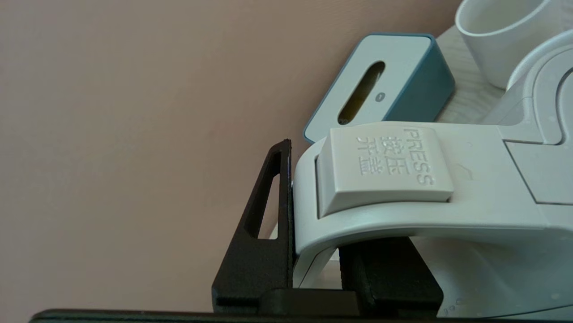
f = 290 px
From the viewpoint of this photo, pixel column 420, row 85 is 35.1 centimetres away.
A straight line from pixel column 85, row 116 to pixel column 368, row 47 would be 37.7 centimetres long.
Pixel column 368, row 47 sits 41.7 centimetres from the camera.
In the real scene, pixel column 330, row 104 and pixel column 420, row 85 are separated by 12.8 centimetres, point to point.
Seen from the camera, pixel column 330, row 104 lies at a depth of 43.5 centimetres.
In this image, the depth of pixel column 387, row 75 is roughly 37.0 centimetres.
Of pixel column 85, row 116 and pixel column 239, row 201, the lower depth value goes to pixel column 85, row 116.
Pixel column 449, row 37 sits 43.9 centimetres from the camera.
